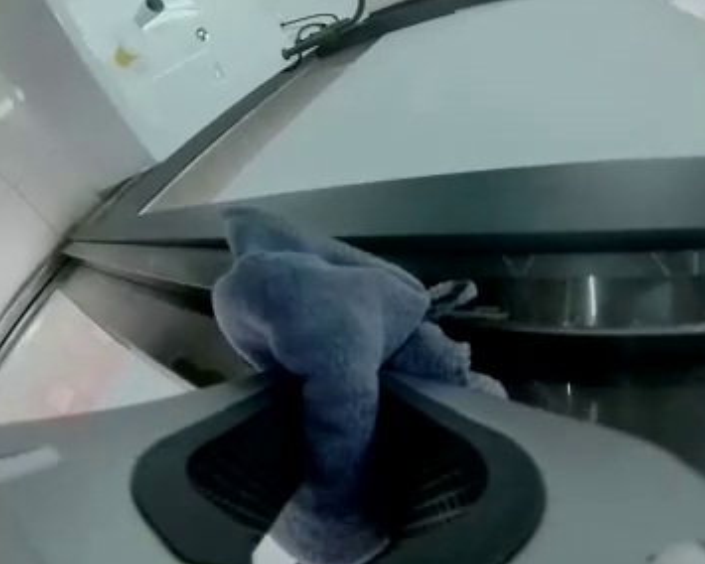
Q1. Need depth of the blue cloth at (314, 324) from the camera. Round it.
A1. 4 in

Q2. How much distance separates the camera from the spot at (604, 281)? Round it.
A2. 5 in

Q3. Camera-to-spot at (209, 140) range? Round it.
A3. 37 in

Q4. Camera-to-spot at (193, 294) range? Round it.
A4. 11 in

